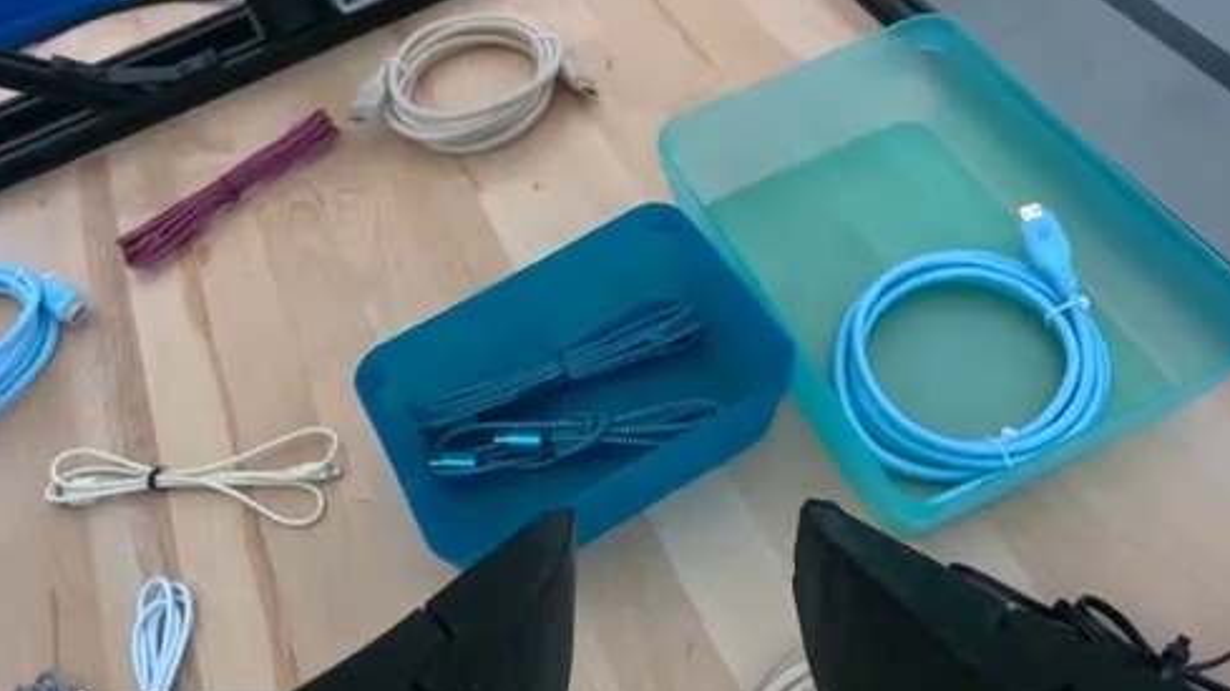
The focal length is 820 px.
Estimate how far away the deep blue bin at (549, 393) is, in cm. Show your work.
True size ≈ 13.5 cm
Edge pixels: (517, 272), (643, 507)
Size in the image = √((643 − 517)² + (507 − 272)²) = 267 px
Distance = focal length × true size / size in the image = 820 × 13.5 / 267 = 41.5 cm
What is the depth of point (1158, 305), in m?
0.42
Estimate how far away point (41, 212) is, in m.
0.59
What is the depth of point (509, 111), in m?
0.54
